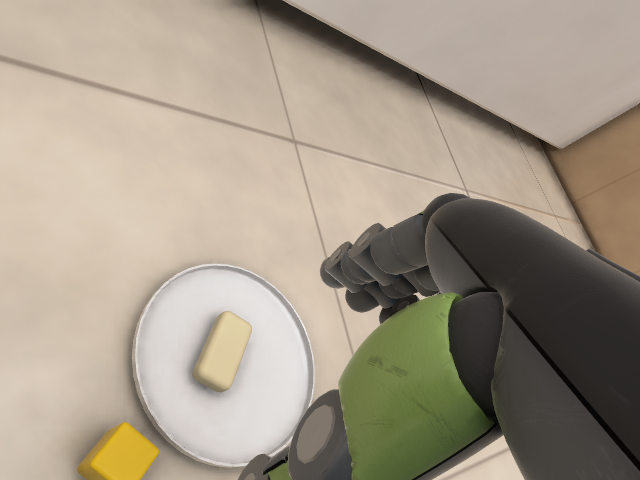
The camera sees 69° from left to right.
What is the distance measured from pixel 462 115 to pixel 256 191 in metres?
0.674

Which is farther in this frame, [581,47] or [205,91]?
[581,47]

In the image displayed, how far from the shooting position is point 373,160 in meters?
0.672

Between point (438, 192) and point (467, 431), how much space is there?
0.706 metres

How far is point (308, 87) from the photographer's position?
64.7 centimetres

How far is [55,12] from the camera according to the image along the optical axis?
1.386 ft

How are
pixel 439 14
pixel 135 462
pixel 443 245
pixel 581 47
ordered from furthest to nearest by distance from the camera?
1. pixel 581 47
2. pixel 439 14
3. pixel 135 462
4. pixel 443 245

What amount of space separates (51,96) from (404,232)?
358 mm

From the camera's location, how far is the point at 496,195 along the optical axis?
92.1 cm

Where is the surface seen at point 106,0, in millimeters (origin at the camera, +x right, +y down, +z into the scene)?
(-216, -242, 471)

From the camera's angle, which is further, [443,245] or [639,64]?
[639,64]

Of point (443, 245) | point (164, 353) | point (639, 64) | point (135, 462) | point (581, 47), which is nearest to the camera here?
point (443, 245)

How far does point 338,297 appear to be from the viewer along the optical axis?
1.622 ft

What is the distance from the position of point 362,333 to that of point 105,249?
10.52 inches

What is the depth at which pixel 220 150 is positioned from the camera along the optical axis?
479 mm

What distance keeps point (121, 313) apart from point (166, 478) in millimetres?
117

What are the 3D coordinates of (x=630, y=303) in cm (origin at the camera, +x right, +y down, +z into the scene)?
(4.7, 1.0, 7.1)

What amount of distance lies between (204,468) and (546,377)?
31.6 cm

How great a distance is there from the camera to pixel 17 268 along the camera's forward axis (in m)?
0.307

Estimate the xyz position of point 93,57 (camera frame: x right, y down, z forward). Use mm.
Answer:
(-208, -168, 427)

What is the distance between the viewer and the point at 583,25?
2.671ft

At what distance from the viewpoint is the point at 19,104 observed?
360mm

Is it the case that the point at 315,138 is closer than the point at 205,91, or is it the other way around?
the point at 205,91
